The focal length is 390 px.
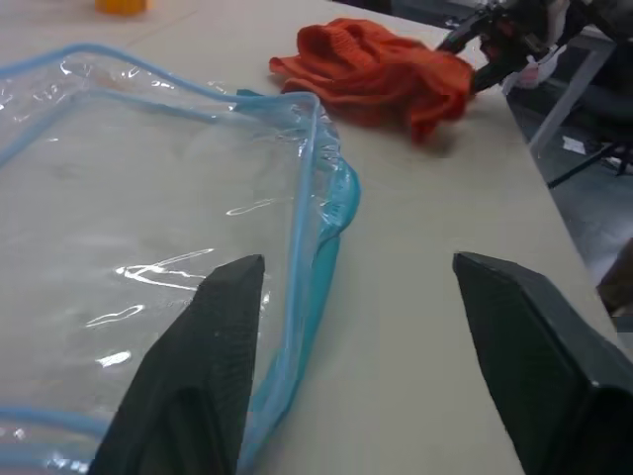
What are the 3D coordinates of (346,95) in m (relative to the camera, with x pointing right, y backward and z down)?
(0.026, -0.333, -0.124)

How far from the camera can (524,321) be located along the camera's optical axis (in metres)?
0.068

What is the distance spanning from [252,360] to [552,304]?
59 mm

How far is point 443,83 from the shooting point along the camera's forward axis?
0.284 meters

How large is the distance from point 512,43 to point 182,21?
1.099 ft

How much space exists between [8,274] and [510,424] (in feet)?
0.603

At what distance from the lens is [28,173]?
0.199 m

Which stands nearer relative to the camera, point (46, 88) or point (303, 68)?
point (46, 88)

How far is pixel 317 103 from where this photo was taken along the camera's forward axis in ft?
0.914

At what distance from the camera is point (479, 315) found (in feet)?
0.283

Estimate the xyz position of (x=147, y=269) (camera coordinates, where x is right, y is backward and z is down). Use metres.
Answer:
(-0.072, -0.167, 0.013)

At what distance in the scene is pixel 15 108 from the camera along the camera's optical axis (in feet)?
0.775

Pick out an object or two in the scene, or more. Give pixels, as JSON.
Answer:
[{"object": "blue edging", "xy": [304, 189]}]

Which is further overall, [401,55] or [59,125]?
[401,55]

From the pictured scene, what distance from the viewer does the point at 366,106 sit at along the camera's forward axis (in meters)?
0.332

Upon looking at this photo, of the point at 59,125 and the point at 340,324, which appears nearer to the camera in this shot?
the point at 340,324

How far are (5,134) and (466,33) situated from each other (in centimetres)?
37.4

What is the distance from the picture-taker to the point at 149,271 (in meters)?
0.166
